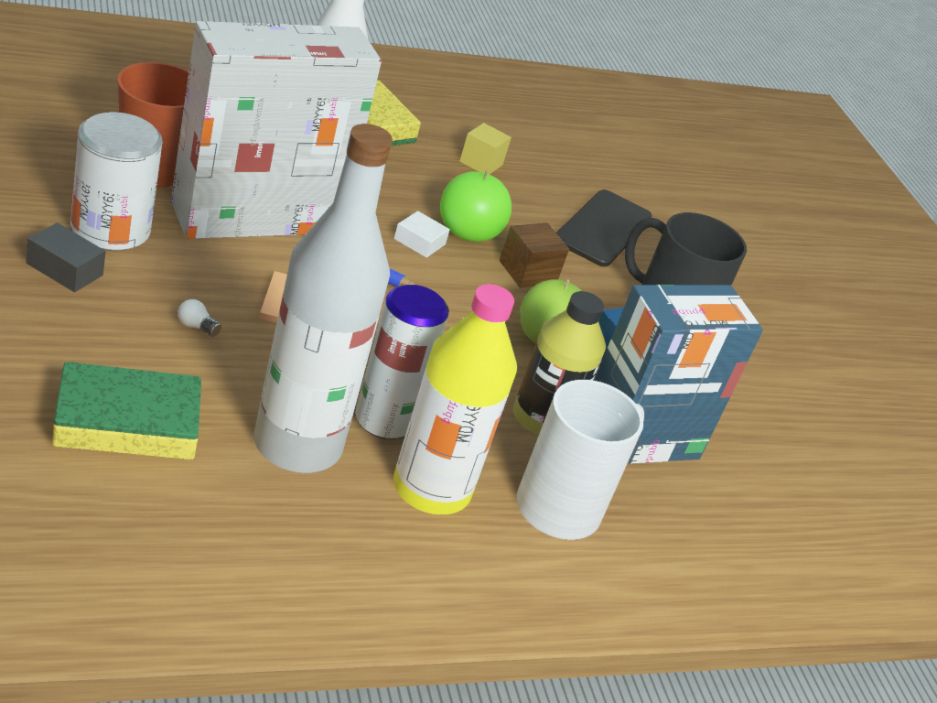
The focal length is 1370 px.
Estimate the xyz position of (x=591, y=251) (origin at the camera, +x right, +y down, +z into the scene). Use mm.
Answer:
(132, -108, 1478)

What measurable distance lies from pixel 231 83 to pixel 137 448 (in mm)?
352

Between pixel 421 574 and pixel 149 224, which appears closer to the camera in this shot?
pixel 421 574

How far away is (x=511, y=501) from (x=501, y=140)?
21.12 inches

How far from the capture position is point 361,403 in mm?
1172

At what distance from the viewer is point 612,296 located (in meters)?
1.44

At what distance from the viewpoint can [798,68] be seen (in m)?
4.34

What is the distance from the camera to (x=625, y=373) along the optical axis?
118.9 centimetres

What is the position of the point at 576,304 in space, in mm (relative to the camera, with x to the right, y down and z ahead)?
(92, -40, 1171)

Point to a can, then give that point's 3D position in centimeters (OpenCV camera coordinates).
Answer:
(115, 180), at (-31.6, -15.3, 123.2)

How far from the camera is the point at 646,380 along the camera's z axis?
3.825 feet

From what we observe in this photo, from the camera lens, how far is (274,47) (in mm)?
1246

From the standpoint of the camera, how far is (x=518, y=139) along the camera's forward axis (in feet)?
5.39

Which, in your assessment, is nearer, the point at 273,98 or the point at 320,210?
the point at 273,98

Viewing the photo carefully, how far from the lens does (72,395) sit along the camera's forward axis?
108.6cm

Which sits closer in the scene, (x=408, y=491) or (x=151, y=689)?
(x=151, y=689)

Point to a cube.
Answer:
(533,254)

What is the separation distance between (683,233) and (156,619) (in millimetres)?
688

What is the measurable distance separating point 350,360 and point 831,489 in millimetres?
499
